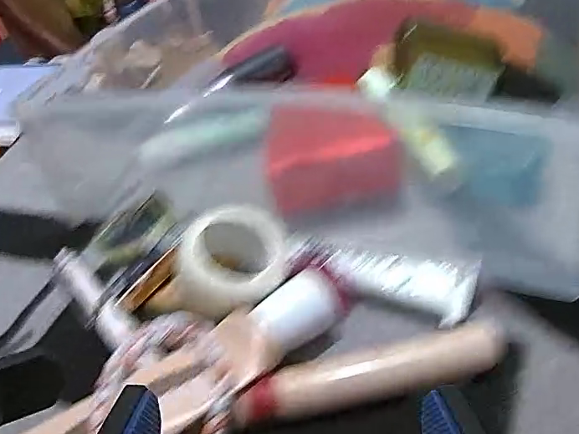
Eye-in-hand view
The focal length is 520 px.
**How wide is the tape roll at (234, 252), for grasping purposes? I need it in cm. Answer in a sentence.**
The real-world width of the tape roll at (234, 252) is close to 3.7 cm.

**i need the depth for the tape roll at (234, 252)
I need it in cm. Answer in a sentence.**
The range from the camera to the tape roll at (234, 252) is 18.3 cm.

